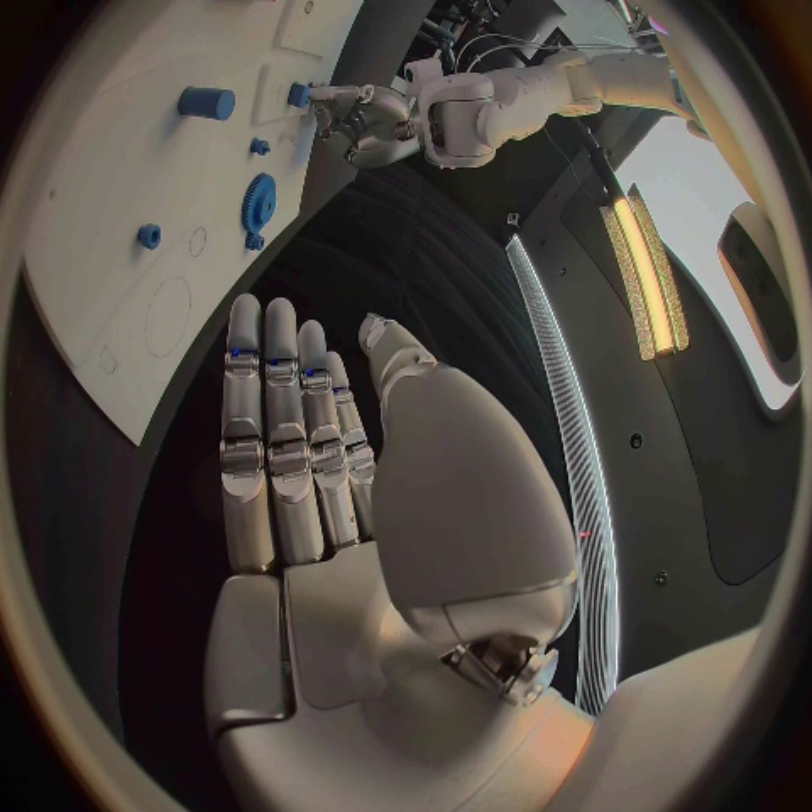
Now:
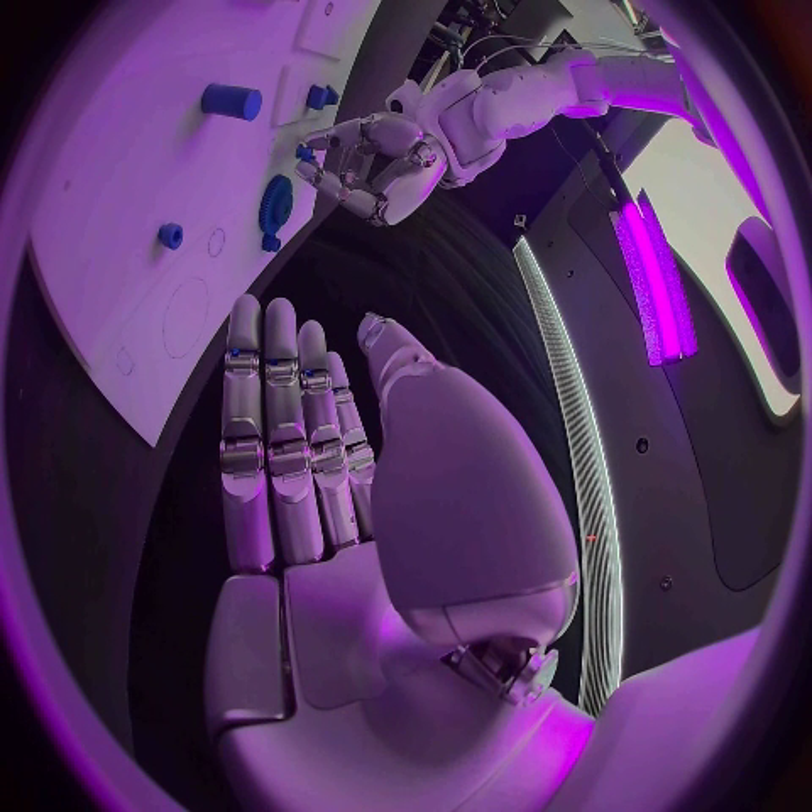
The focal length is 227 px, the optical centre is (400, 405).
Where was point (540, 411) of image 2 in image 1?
[533, 409]
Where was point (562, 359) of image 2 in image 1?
[555, 357]
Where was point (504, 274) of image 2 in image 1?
[497, 273]
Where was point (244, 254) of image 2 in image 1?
[227, 253]
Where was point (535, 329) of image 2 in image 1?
[528, 327]
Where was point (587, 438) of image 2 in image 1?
[580, 435]
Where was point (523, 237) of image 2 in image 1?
[516, 235]
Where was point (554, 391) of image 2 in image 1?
[547, 389]
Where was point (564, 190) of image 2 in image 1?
[556, 188]
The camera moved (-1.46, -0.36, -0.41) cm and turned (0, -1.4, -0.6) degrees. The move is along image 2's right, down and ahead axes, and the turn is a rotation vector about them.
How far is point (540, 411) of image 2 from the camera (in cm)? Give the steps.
Same point in image 1: (533, 409)
Lens distortion: too large to triangulate
Depth ≈ 139.4 cm
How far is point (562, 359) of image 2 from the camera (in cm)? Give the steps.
Same point in image 1: (555, 357)
Lens distortion: too large to triangulate
Depth ≈ 177.0 cm
